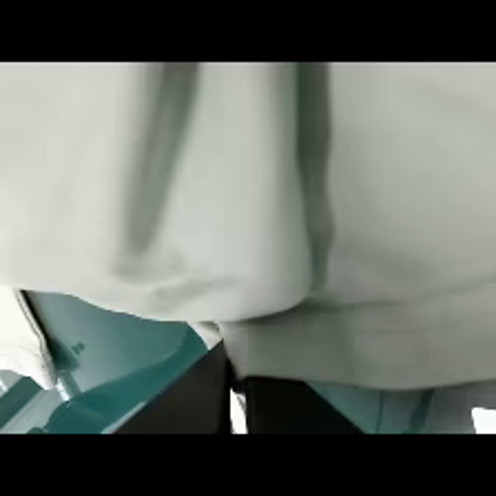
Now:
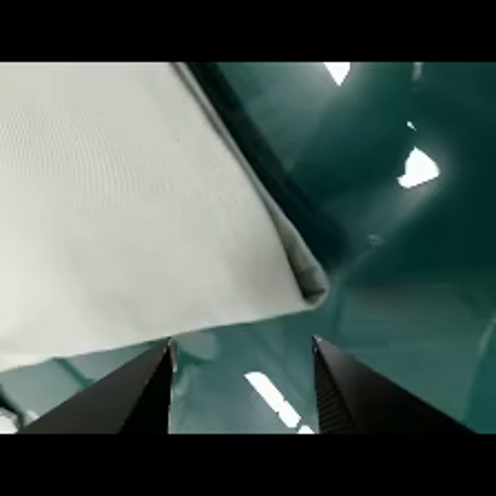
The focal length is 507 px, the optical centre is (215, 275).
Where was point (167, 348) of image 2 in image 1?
on the gripper
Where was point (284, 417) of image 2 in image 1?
out of view
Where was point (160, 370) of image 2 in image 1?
on the gripper
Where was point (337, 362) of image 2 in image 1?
on the gripper
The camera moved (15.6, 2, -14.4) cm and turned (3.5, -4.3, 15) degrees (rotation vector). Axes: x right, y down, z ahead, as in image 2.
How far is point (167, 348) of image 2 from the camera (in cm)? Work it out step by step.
Match in image 1: it moves with the camera, so can't triangulate
Depth by eye ≈ 15.6 cm
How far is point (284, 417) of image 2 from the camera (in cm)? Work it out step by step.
Match in image 1: out of view, so can't triangulate
Depth by eye ≈ 23.9 cm
